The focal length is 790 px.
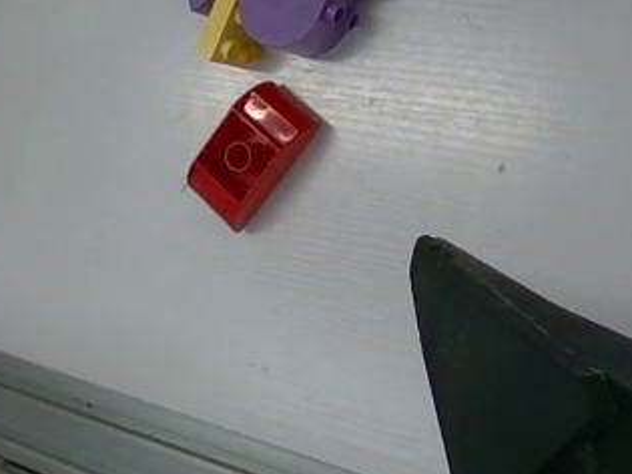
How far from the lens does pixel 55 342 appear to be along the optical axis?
16.32 inches

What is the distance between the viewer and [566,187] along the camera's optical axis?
309mm

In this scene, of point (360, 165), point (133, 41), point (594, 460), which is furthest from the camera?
point (133, 41)

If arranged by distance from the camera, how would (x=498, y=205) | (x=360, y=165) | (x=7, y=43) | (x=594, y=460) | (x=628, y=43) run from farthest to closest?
1. (x=7, y=43)
2. (x=360, y=165)
3. (x=498, y=205)
4. (x=628, y=43)
5. (x=594, y=460)

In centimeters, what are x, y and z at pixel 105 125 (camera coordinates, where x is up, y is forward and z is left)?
(5.7, 39.2, 10.8)

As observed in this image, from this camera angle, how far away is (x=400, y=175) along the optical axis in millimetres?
333

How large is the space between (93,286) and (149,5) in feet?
0.481

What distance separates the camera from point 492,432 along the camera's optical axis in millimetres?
113

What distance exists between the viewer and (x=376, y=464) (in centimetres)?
34.7

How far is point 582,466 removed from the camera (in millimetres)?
87

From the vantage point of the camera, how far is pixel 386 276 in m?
0.339

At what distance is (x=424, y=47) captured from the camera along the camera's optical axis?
1.067ft

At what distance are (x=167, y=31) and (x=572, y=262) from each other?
209 mm

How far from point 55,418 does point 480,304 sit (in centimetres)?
36.0

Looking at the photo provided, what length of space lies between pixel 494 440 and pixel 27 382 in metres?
0.368

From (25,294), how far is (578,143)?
11.39 inches

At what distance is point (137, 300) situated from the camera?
0.391 m

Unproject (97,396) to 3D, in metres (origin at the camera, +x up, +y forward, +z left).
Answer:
(-0.083, 0.408, 0.114)

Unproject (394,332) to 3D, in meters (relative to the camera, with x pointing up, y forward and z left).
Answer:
(-0.039, 0.340, -0.031)

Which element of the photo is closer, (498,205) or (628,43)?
(628,43)

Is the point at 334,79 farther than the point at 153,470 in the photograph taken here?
No

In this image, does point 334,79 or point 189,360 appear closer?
point 334,79
